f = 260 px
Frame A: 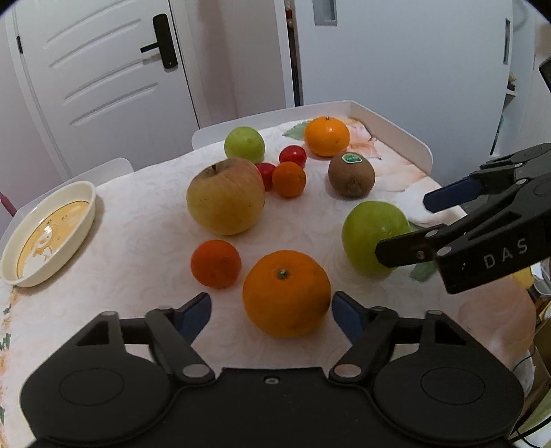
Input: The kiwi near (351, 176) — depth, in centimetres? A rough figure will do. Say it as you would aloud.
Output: twenty-four centimetres
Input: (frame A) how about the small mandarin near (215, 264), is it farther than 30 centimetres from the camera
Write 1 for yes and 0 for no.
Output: 0
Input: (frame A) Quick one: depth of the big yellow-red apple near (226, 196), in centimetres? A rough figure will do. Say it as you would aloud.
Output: twenty centimetres
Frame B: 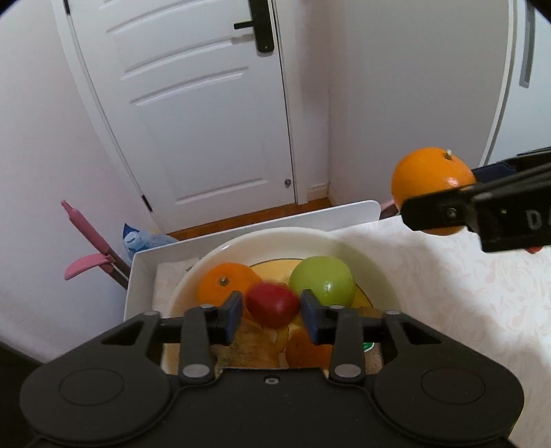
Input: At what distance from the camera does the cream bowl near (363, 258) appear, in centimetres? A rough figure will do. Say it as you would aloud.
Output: twenty-two centimetres
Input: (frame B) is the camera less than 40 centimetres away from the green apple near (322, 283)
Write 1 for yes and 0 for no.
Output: 1
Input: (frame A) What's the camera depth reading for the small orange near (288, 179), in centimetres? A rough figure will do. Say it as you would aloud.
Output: twenty-five centimetres
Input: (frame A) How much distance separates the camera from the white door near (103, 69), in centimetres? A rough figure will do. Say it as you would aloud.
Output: seventy-seven centimetres
